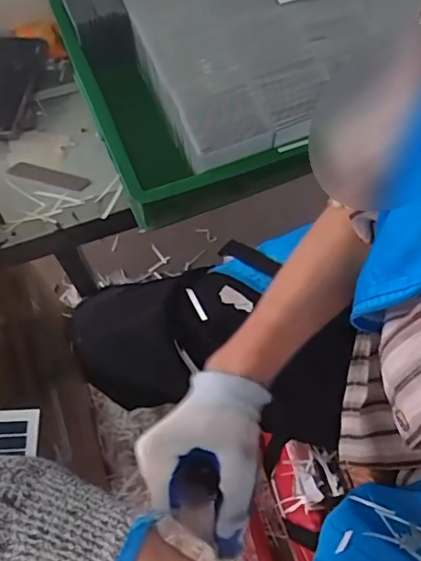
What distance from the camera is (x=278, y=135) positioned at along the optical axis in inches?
22.21

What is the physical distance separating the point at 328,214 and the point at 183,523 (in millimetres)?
253

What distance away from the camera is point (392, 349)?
0.903 feet

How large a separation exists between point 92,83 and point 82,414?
0.587 m

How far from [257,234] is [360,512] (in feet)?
2.863

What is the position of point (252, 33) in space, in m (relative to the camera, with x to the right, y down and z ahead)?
(0.050, -0.297, 0.618)

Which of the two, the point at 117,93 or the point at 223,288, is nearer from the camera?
the point at 223,288

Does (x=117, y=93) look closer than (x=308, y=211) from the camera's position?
Yes

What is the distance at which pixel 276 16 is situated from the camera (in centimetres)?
62.7

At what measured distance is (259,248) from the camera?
1.802ft

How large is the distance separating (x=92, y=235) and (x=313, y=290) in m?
0.356

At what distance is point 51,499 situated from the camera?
23.3 cm

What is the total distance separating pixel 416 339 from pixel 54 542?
195 mm

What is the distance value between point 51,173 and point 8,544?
0.515 metres

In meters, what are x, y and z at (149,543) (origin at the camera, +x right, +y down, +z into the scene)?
(-0.027, 0.116, 0.230)

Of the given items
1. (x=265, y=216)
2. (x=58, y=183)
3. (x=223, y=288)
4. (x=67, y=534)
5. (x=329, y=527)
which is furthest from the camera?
(x=265, y=216)

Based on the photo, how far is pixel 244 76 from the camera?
589 millimetres

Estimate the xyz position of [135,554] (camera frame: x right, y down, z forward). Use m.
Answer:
(-0.032, 0.119, 0.225)

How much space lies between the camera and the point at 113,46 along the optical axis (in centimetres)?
68.7

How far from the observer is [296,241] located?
526 mm

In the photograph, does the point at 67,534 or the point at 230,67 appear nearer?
the point at 67,534

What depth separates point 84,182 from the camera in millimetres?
647

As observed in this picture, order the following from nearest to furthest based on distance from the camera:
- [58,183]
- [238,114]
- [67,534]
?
1. [67,534]
2. [238,114]
3. [58,183]
